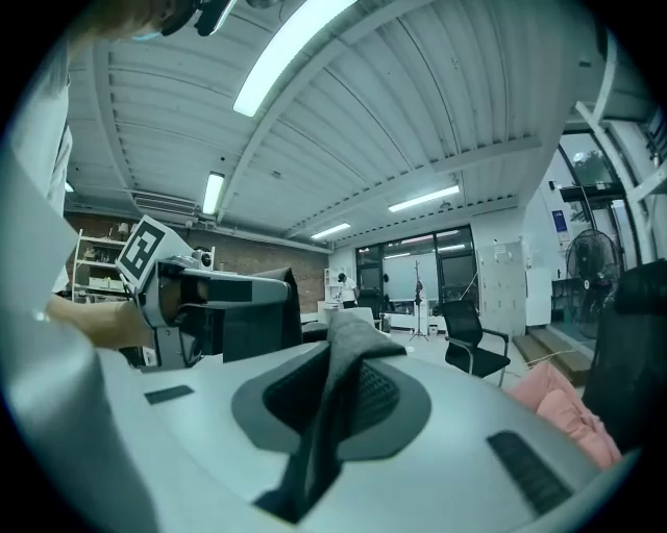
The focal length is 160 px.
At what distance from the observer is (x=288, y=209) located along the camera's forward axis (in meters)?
3.44

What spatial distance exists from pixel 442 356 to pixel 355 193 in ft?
10.86

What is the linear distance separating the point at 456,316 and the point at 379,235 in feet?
11.74

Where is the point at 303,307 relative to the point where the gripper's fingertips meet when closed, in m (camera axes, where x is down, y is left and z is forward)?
(1.359, 1.092, 4.985)

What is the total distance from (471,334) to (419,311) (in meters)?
1.96

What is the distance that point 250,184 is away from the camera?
7.941 ft

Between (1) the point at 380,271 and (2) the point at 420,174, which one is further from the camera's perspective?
(1) the point at 380,271

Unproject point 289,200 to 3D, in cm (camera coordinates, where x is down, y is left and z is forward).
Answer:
(-135.5, 98.7, 305.5)

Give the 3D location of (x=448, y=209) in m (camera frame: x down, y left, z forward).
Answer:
(-1.404, -2.812, 3.344)

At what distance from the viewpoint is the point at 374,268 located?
4.97m

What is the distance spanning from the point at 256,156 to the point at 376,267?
4.24m

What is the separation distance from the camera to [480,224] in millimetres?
2913

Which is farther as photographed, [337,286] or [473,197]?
[337,286]

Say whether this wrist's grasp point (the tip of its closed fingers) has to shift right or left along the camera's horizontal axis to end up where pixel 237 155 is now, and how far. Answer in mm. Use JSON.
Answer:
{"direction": "left", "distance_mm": 1383}

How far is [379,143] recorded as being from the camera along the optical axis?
170.8 centimetres

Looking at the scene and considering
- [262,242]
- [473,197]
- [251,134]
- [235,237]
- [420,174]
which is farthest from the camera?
[262,242]

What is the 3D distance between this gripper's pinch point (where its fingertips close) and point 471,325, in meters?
1.99

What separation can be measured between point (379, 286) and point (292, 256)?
2968mm

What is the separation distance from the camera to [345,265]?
17.421 ft

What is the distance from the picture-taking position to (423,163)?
1975mm

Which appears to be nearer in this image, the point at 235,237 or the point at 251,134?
the point at 251,134

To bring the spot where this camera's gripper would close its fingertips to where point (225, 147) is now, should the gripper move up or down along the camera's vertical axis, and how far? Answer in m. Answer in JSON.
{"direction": "up", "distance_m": 1.620}

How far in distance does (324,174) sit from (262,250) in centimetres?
296.5

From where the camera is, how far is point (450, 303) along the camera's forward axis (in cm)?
146.5

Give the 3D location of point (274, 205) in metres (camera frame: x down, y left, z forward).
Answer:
(-1.327, 1.373, 3.221)

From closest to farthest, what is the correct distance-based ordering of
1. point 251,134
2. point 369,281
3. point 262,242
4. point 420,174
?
point 251,134, point 420,174, point 262,242, point 369,281

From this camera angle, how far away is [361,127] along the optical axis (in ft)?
4.89
